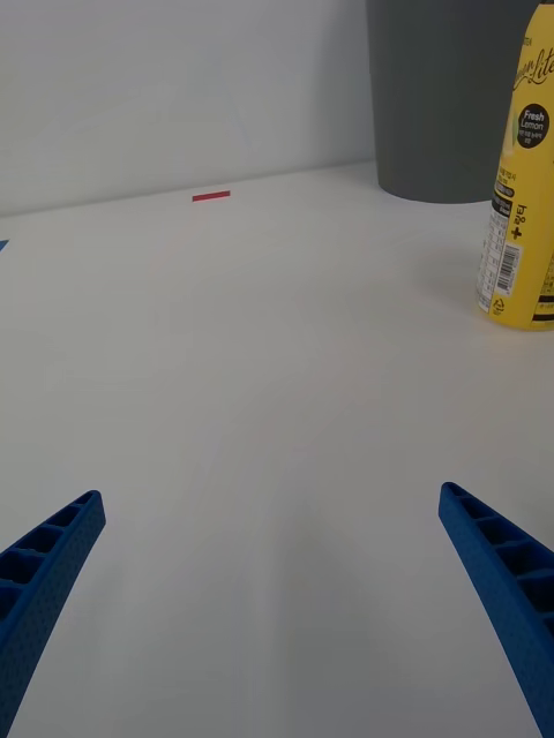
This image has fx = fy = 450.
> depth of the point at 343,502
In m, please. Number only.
0.201
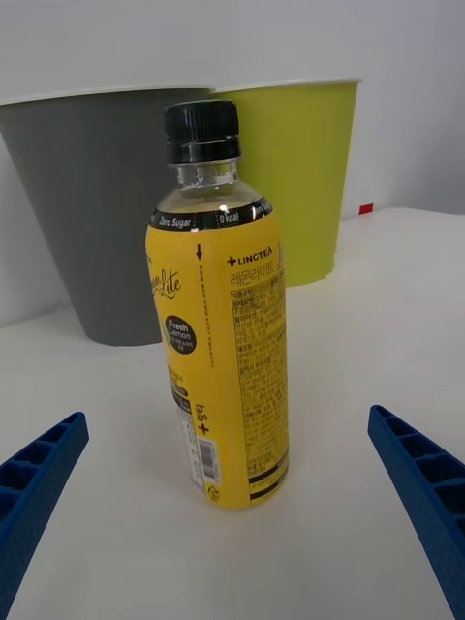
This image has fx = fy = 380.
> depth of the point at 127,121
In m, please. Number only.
0.283
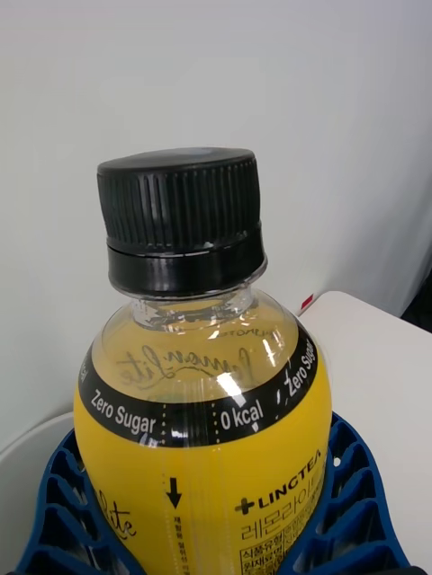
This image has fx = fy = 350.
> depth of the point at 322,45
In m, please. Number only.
0.412
